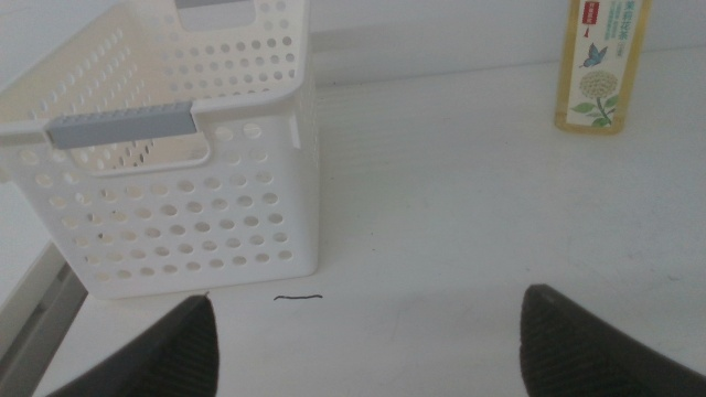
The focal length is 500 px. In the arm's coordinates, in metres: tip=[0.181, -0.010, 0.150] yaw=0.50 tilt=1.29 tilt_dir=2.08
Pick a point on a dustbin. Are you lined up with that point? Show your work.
Dustbin: at (177, 189)
Where the gripper would land if lowered vertically: below the picture
Error right in the picture ≈ -0.104 m
Error up in the picture ≈ 0.148 m
Picture right, in the arm's axes = (cos(yaw), sin(yaw)) = (cos(0.50), sin(0.50)) = (0.878, 0.479)
Picture up, in the arm's axes = (-sin(yaw), cos(yaw)) = (-0.479, 0.878)
Move = error right · picture right + error up · picture up = -0.104 · (0.878, 0.479) + 0.148 · (-0.479, 0.878) = (-0.162, 0.080) m
New position = tip + move = (0.181, -0.010) + (-0.162, 0.080) = (0.019, 0.070) m
Length of the move = √((-0.162)² + 0.080²) = 0.181 m
Lined up (within 0.02 m)? 0.181 ≥ 0.02, so no
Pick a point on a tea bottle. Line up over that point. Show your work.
Tea bottle: at (601, 66)
Where the gripper would land if lowered vertically: below the picture
Error right in the picture ≈ 0.196 m
Error up in the picture ≈ 0.310 m
Picture right, in the arm's axes = (cos(yaw), sin(yaw)) = (cos(0.50), sin(0.50)) = (0.878, 0.479)
Picture up, in the arm's axes = (-sin(yaw), cos(yaw)) = (-0.479, 0.878)
Move = error right · picture right + error up · picture up = 0.196 · (0.878, 0.479) + 0.310 · (-0.479, 0.878) = (0.024, 0.366) m
New position = tip + move = (0.181, -0.010) + (0.024, 0.366) = (0.205, 0.356) m
Length of the move = √(0.024² + 0.366²) = 0.367 m
Lined up already (within 0.02 m)? 0.367 ≥ 0.02, so no
